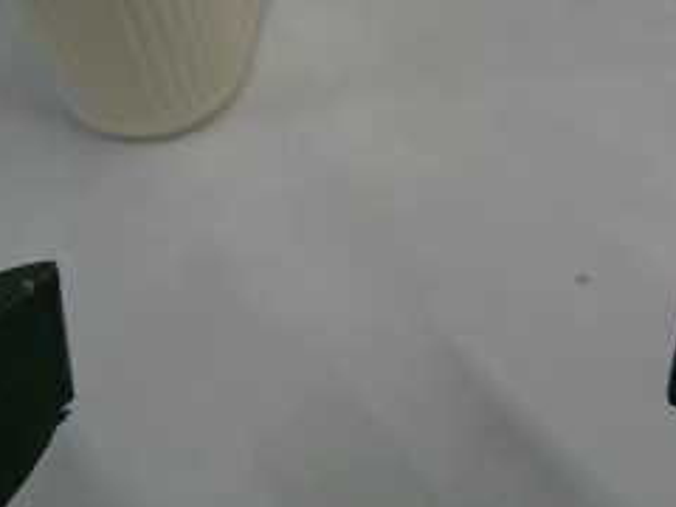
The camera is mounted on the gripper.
Which object lies further away from the lens, the surface at x=640, y=409 or the surface at x=621, y=240? Tell me briefly.
The surface at x=621, y=240 sits farther back.
What is the depth value of the surface at x=319, y=429? Tell me briefly.
I'd say 13.2 centimeters.
camera to the surface at x=542, y=353 distance pls
Tell me briefly.
Estimated at 14.0 centimeters.
For this image, determine the depth of the surface at x=21, y=314. Tell me briefly.
Estimated at 7.2 centimeters.
Not the pixel distance, the real one: how far is the surface at x=640, y=409 from the surface at x=319, y=429? Tell me briefly.
Best guess: 6.9 centimeters.
Is the surface at x=173, y=283 out past 10 centimeters from the camera? Reply YES or NO.
YES
